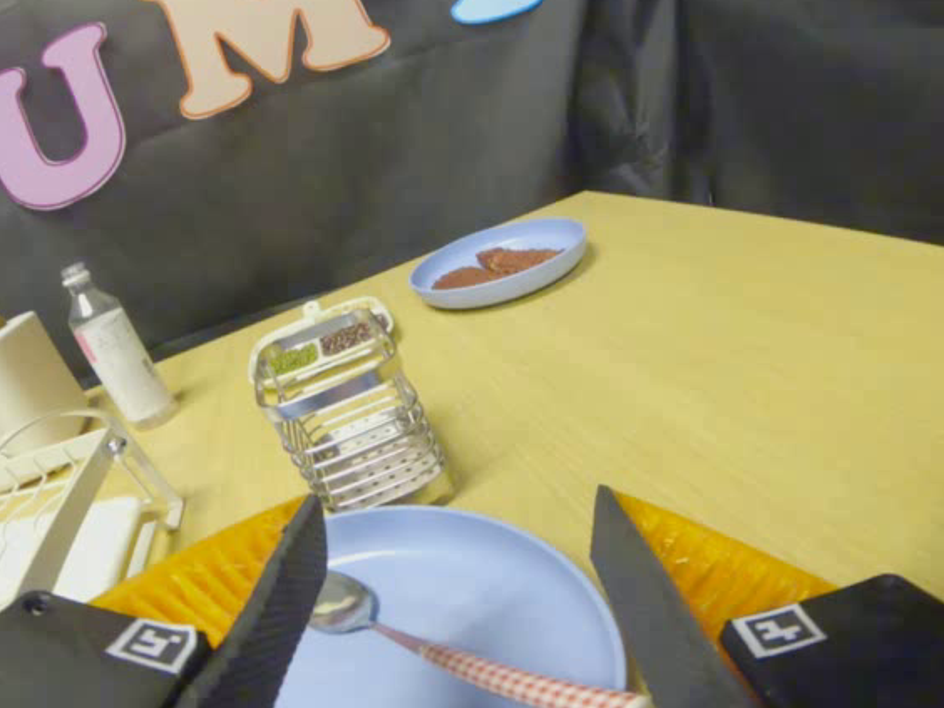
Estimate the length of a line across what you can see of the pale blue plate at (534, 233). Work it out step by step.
Actual size ~ 20.5 cm
Edge pixels: (413, 289), (585, 239)
Apparent size = sqrt((585 - 413)**2 + (289 - 239)**2) = 179 px
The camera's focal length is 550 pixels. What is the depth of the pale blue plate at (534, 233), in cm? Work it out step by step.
Distance from the camera = focal length * actual size / apparent size = 550 * 20.5 / 179 = 63.0 cm
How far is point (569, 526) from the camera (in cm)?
23.6
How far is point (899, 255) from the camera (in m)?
0.339
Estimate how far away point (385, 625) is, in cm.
19.8
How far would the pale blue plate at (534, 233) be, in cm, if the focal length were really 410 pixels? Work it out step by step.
Distance from the camera = focal length * actual size / apparent size = 410 * 20.5 / 179 = 47.0 cm
